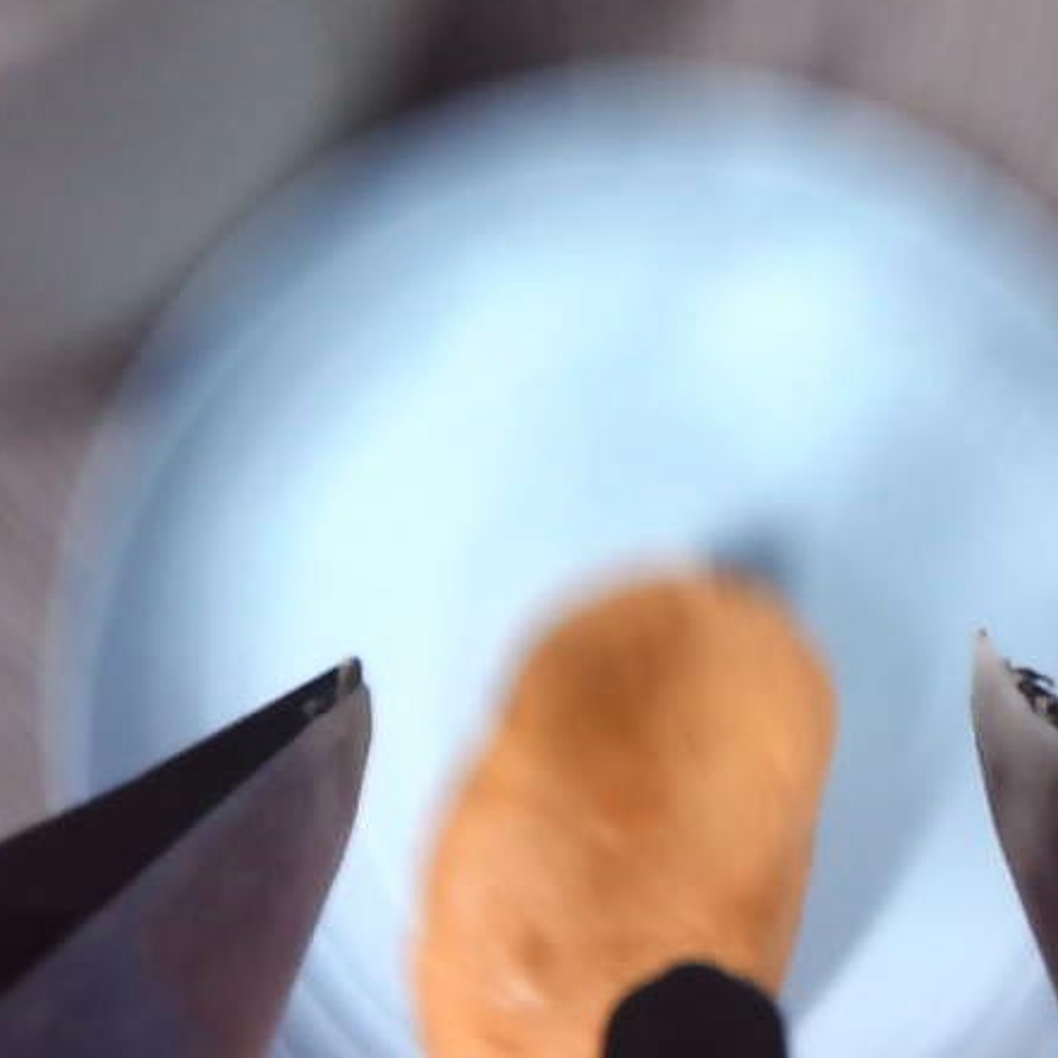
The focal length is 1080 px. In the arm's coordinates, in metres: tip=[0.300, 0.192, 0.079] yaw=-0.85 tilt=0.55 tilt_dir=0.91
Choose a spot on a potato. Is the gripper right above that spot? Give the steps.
Potato: at (635, 819)
Spot straight below the gripper: (690, 686)
Offset right in the image ≈ -0.008 m
Offset up in the image ≈ -0.018 m
Image right, in the arm's axes = (cos(yaw), sin(yaw)) = (cos(-0.85), sin(-0.85)) = (0.660, -0.751)
Image up, in the arm's axes = (-sin(yaw), cos(yaw)) = (0.751, 0.660)
Move = offset right × image right + offset up × image up = -0.008 × (0.660, -0.751) + (-0.018) × (0.751, 0.660) = (-0.019, -0.006) m
Goal = tip + move = (0.300, 0.192) + (-0.019, -0.006) = (0.281, 0.186) m
Length of the move = √((-0.019)² + (-0.006)²) = 0.01992 m
Lined up (within 0.02 m)? 0.01992 < 0.02, so yes
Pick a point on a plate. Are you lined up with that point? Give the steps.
Plate: at (680, 365)
Spot straight below the gripper: (690, 686)
Offset right in the image ≈ -0.007 m
Offset up in the image ≈ 0.061 m
Image right, in the arm's axes = (cos(yaw), sin(yaw)) = (cos(-0.85), sin(-0.85)) = (0.660, -0.751)
Image up, in the arm's axes = (-sin(yaw), cos(yaw)) = (0.751, 0.660)
Move = offset right × image right + offset up × image up = -0.007 × (0.660, -0.751) + 0.061 × (0.751, 0.660) = (0.041, 0.046) m
Goal = tip + move = (0.300, 0.192) + (0.041, 0.046) = (0.341, 0.238) m
Length of the move = √(0.041² + 0.046²) = 0.062 m
Lined up (within 0.02 m)? 0.062 ≥ 0.02, so no
